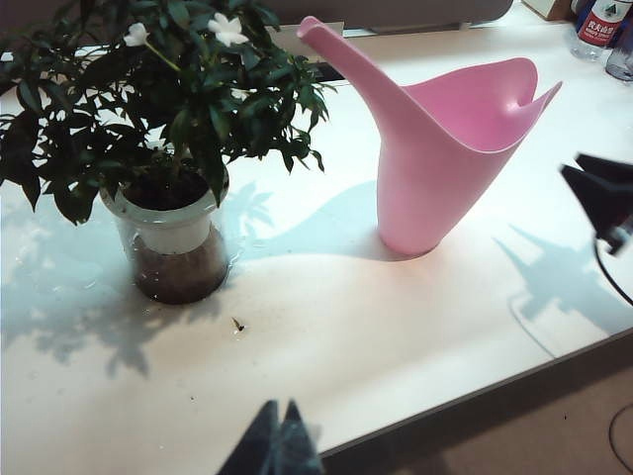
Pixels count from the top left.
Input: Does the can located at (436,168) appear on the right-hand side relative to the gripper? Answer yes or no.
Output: Yes
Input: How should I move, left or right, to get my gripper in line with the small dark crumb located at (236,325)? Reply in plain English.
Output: For the small dark crumb located at (236,325), it's left.
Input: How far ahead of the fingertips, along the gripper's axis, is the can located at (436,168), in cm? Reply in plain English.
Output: Roughly 34.1 cm ahead of the tips.
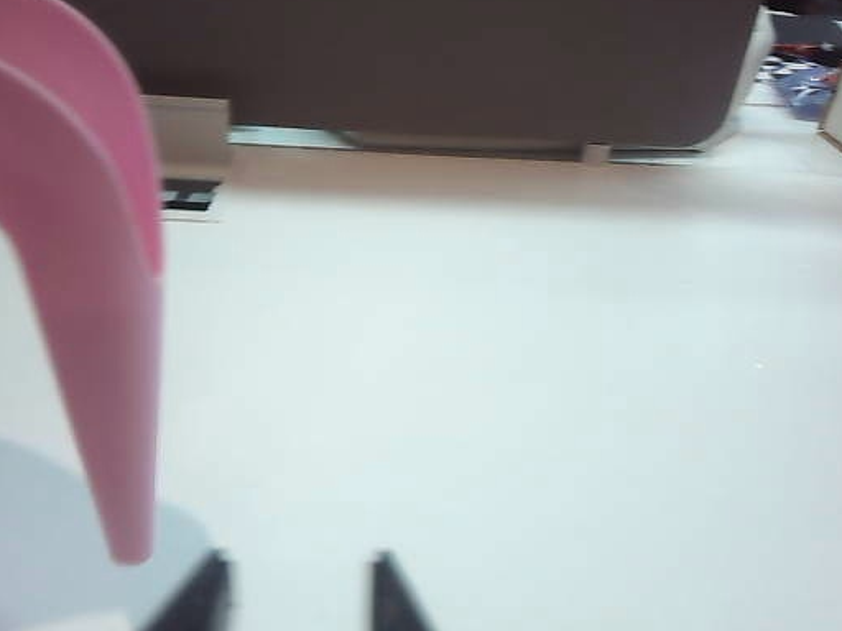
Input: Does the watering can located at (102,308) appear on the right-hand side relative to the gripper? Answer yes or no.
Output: No
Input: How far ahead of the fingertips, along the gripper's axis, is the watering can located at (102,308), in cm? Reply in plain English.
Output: Roughly 8.7 cm ahead of the tips.
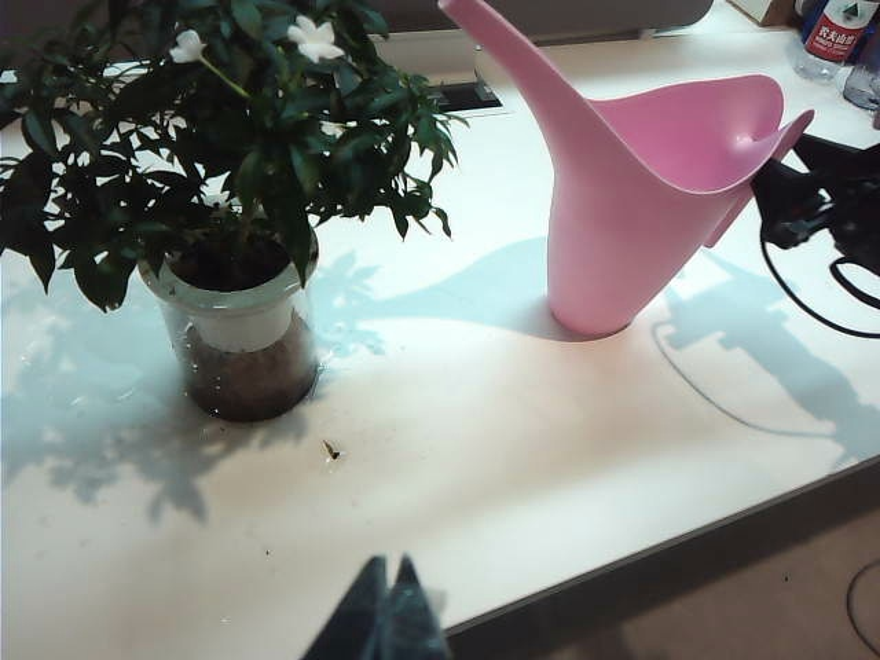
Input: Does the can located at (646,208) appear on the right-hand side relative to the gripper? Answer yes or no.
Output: Yes
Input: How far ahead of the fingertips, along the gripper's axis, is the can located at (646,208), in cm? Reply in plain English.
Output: Roughly 34.8 cm ahead of the tips.
